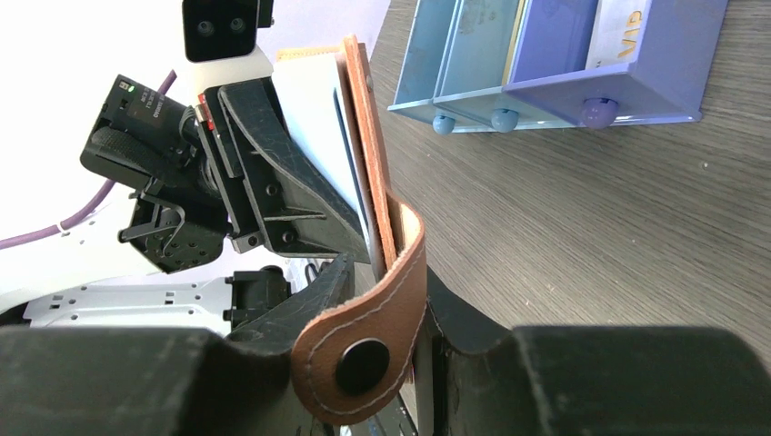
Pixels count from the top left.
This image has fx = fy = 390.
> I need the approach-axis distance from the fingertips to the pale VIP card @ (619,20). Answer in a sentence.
Depth-wise, along the approach, the pale VIP card @ (619,20) lies in front of the fingers by 16.3 centimeters.
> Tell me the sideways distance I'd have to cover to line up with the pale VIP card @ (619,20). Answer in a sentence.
The TCP must translate sideways to align with the pale VIP card @ (619,20), by 14.4 centimeters right.
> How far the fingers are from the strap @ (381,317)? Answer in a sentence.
The distance separating the strap @ (381,317) from the fingertips is 7.1 centimeters.
